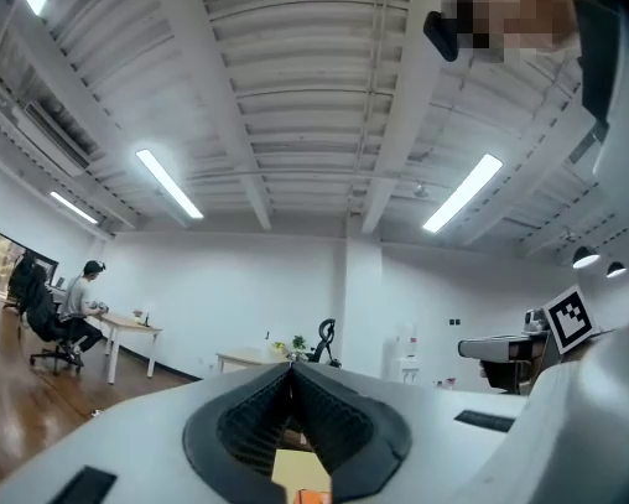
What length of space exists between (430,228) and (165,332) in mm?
4385

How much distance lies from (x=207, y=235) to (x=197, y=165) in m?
1.385

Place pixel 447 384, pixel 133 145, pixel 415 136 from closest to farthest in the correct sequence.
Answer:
pixel 415 136
pixel 133 145
pixel 447 384

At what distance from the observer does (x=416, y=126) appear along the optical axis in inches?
52.75

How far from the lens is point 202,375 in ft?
7.470

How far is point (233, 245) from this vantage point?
120.98 inches

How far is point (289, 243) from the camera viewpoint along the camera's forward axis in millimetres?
3089

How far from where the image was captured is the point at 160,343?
2407 mm

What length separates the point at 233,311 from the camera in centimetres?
266.7

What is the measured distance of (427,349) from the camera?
2519mm

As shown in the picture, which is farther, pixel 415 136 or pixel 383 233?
pixel 383 233

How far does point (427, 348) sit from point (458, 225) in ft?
7.351

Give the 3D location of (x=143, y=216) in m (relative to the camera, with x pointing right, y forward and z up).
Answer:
(-3.970, 3.349, 0.927)

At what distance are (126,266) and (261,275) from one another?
3207 millimetres

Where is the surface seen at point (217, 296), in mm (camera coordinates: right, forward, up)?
(-1573, 2747, -719)

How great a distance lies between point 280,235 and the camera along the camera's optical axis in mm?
3102

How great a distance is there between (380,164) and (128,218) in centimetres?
498.6

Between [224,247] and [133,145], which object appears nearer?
[133,145]

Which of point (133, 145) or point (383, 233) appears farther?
point (383, 233)

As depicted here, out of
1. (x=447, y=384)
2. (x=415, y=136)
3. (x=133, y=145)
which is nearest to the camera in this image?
(x=415, y=136)

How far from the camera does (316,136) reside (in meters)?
1.859

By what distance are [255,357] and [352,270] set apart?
5.716ft

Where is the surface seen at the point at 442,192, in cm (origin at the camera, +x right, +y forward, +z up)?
(184.7, 243.9, 86.6)
